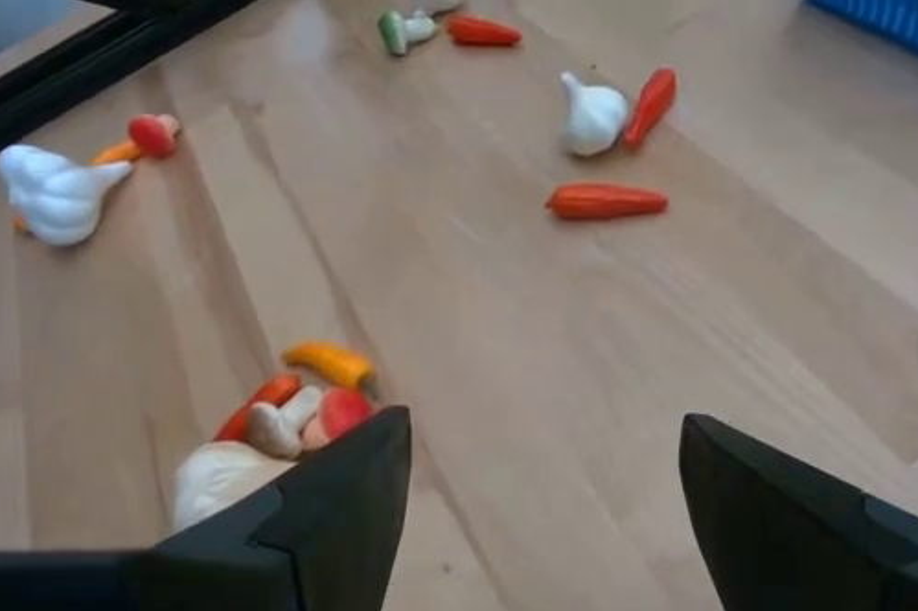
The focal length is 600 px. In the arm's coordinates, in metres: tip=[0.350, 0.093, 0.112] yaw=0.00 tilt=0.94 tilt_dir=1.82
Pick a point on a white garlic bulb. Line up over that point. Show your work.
White garlic bulb: pixel (591, 116)
Where the gripper would land: (637, 552)
Offset right in the picture ~ 0.005 m, ignoring height (the point only appears left of the landing spot because of the viewpoint)
Offset up in the picture ~ 0.199 m
Picture right, in the arm's axes = (cos(yaw), sin(yaw)) = (cos(0.00), sin(0.00)) = (1.000, 0.000)
Picture up, in the arm's axes = (-sin(yaw), cos(yaw)) = (0.000, 1.000)
Move = offset right * picture right + offset up * picture up = 0.005 * (1.000, 0.000) + 0.199 * (0.000, 1.000) = (0.005, 0.199) m
Goal = tip + move = (0.350, 0.093) + (0.005, 0.199) = (0.355, 0.292) m
Distance to move = sqrt(0.005**2 + 0.199**2) = 0.199 m
Lined up before moving (within 0.02 m)? 0.199 >= 0.02, so no
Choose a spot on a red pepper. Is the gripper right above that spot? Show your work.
Red pepper: pixel (648, 103)
Where the gripper would land: (637, 552)
Offset right in the picture ~ 0.033 m
Offset up in the picture ~ 0.215 m
Picture right, in the arm's axes = (cos(yaw), sin(yaw)) = (cos(0.00), sin(0.00)) = (1.000, 0.000)
Picture up, in the arm's axes = (-sin(yaw), cos(yaw)) = (0.000, 1.000)
Move = offset right * picture right + offset up * picture up = 0.033 * (1.000, 0.000) + 0.215 * (0.000, 1.000) = (0.033, 0.215) m
Goal = tip + move = (0.350, 0.093) + (0.033, 0.215) = (0.383, 0.308) m
Distance to move = sqrt(0.033**2 + 0.215**2) = 0.218 m
Lined up (within 0.02 m)? 0.218 >= 0.02, so no
